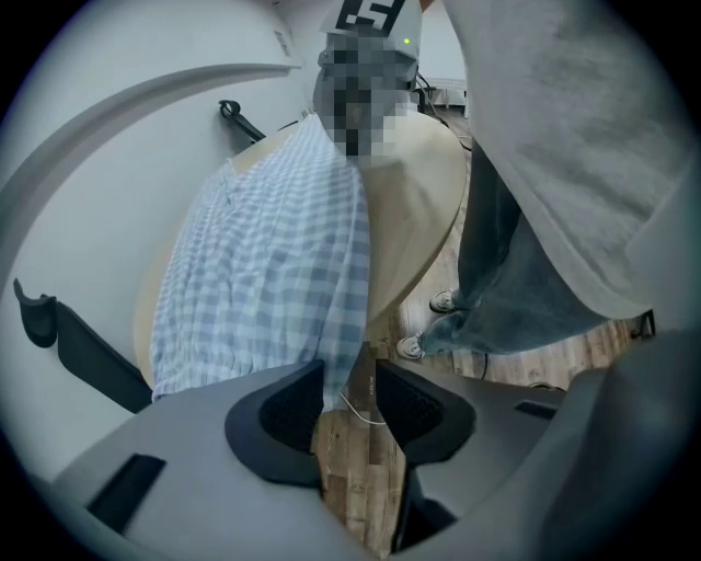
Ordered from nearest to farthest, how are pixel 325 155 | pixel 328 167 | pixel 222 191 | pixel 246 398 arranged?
1. pixel 246 398
2. pixel 328 167
3. pixel 325 155
4. pixel 222 191

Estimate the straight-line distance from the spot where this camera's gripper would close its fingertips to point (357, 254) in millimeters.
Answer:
75

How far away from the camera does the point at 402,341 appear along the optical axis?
0.815 m

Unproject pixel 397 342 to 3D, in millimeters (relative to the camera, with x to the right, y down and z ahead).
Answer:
(240, 340, 845)

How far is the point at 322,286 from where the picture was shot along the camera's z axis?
4.75 inches

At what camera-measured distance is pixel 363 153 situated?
0.164 metres

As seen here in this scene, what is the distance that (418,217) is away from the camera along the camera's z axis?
13.1 centimetres

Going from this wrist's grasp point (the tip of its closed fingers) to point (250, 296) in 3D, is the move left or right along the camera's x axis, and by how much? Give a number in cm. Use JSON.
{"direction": "left", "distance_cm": 9.7}

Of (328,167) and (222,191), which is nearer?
(328,167)

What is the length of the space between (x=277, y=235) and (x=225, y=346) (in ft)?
0.393

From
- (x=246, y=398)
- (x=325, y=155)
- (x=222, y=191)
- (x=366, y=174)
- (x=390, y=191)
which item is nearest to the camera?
(x=246, y=398)

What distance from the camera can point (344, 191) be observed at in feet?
0.582

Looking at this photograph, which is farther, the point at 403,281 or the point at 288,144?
the point at 288,144

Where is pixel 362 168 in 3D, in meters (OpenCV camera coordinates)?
(0.013, -0.149, 0.197)

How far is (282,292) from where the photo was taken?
12.7 cm

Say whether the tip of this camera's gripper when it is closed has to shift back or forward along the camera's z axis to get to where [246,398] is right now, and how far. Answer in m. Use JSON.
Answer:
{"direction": "back", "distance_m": 0.054}

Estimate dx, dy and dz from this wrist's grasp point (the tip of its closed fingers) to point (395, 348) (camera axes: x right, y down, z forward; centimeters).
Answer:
(22.3, 31.8, 72.0)

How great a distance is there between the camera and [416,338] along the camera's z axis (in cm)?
80.2

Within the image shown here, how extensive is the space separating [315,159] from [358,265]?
0.248 metres

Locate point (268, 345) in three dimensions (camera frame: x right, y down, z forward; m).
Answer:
(-0.060, 0.047, 0.106)

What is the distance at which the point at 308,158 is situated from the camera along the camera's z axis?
0.867ft

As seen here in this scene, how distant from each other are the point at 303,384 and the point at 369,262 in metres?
0.093

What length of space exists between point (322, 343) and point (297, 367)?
22mm

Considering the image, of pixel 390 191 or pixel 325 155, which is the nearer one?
pixel 390 191

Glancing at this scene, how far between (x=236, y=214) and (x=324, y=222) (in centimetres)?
17.1

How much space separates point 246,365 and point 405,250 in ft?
0.480

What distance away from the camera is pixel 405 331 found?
861mm
